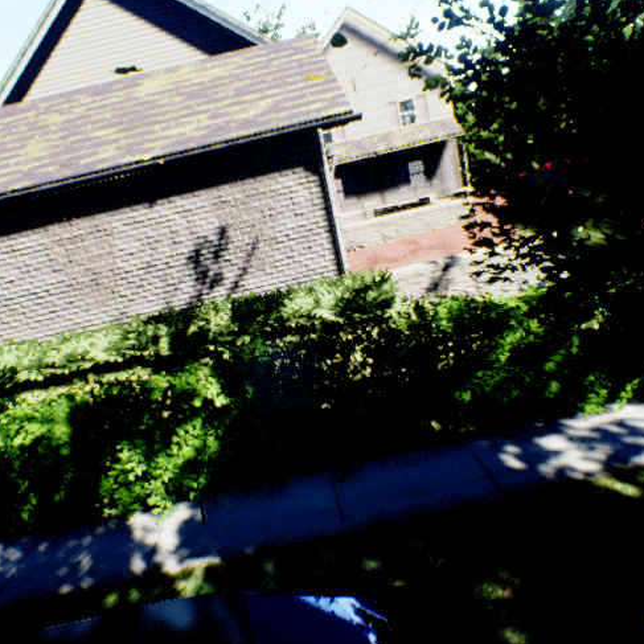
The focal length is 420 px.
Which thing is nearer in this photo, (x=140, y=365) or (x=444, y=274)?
(x=140, y=365)

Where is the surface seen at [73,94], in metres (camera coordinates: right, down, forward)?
(-6.05, -5.55, 9.52)

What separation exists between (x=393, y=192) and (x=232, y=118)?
19.0 metres

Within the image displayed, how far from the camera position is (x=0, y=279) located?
823 centimetres

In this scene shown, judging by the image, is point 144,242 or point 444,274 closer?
point 144,242

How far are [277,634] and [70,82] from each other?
17338 mm

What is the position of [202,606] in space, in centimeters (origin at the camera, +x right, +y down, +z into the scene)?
(-66, 154, 239)

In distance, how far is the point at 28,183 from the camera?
761cm

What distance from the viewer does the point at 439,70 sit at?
2396 cm

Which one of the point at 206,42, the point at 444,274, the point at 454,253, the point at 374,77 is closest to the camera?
the point at 444,274

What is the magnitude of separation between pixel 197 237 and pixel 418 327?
505 cm

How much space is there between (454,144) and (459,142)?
45.6ft

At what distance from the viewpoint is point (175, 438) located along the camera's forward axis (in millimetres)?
5187

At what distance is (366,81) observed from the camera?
77.8ft

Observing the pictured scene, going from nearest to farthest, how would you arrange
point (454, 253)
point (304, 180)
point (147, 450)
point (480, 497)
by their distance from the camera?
point (480, 497)
point (147, 450)
point (304, 180)
point (454, 253)

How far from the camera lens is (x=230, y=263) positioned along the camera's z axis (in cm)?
864

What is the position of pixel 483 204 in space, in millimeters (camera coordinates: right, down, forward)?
(771, -574, 2062)

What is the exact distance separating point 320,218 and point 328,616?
23.5ft

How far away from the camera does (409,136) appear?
24140 mm

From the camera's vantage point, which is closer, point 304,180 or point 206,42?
point 304,180

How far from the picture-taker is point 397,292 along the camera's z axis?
8363 mm

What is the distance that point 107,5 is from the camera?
43.0 feet

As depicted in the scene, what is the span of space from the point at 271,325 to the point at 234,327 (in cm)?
76
